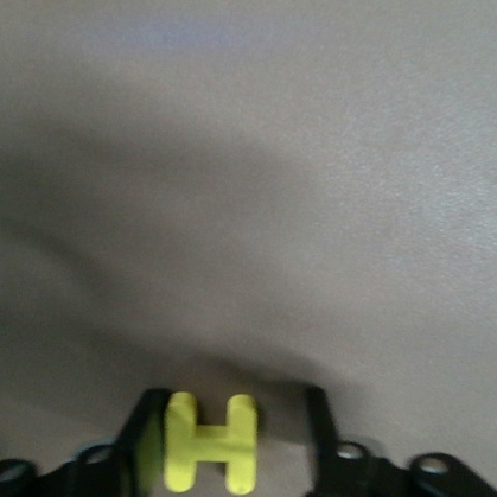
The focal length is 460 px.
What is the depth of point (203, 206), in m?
0.144
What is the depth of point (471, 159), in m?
0.141
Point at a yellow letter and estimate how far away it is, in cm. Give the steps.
Pixel: (189, 443)
Endpoints: (167, 442), (256, 444)
Size in pixels = √((256 − 167)² + (444 − 442)²) = 89 px
True size ≈ 2.7 cm
Depth = focal length × true size / size in pixels = 460 × 2.7 / 89 = 14.0 cm
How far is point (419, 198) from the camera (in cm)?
14.3
